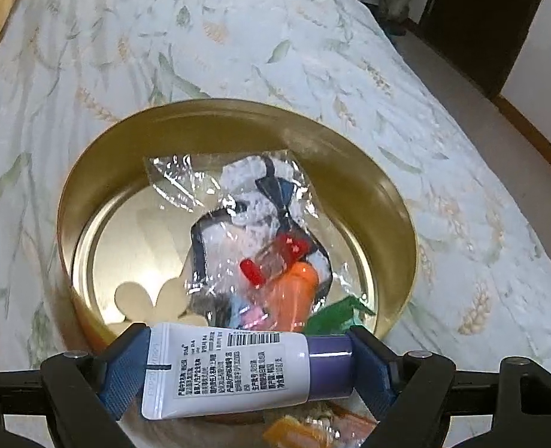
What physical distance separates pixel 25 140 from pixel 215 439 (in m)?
0.36

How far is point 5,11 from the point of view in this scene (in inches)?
20.61

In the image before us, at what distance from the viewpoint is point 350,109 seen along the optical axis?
0.64m

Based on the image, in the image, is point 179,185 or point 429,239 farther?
point 429,239

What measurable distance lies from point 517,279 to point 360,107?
1.105ft

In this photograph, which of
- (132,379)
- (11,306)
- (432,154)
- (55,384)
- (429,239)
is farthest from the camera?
(432,154)

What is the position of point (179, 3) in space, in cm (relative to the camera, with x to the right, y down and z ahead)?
(-17.5, -41.1, 74.5)

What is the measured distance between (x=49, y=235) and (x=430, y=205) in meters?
0.42

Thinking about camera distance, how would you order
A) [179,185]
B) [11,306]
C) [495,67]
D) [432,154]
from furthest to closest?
[495,67]
[432,154]
[179,185]
[11,306]

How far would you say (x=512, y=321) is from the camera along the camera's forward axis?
423mm

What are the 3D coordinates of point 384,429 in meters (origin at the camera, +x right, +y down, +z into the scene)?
(0.019, 0.035, 0.070)

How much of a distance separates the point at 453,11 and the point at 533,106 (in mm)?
938

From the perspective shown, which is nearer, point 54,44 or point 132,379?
point 132,379

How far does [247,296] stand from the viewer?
0.32 meters

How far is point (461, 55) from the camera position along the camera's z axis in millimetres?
2599

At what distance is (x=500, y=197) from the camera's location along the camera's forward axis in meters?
0.57

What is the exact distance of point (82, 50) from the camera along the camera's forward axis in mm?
565

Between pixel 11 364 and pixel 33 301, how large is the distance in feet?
0.19

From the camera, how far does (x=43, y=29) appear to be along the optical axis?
22.97 inches

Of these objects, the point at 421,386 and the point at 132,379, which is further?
the point at 132,379

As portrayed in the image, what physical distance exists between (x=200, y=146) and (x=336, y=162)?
0.450 ft

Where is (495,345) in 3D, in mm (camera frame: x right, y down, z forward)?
(223, 121, 399)

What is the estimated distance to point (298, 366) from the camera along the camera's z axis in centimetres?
13.0
